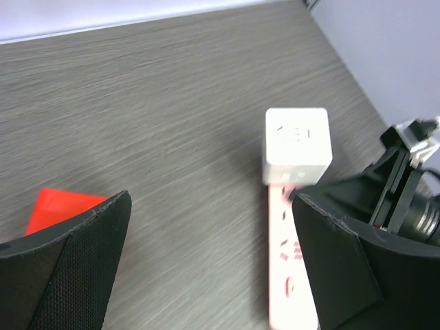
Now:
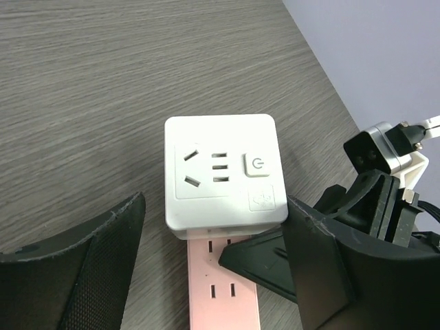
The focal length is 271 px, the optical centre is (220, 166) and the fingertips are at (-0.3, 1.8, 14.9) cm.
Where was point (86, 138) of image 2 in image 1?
[208, 125]
